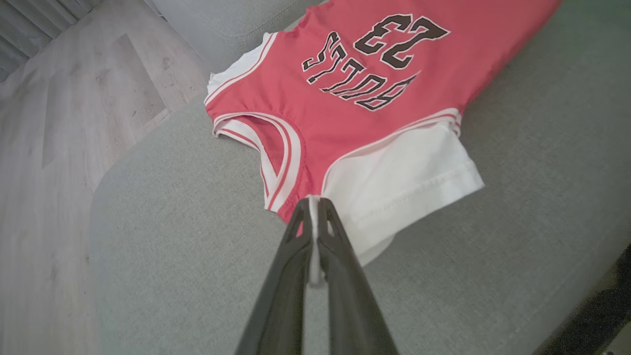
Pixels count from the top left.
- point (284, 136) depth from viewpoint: 0.26 metres
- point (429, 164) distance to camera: 0.14 metres
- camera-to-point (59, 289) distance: 0.78 metres
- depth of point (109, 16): 1.96 metres
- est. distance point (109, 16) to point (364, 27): 2.78 metres
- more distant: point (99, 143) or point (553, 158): point (99, 143)
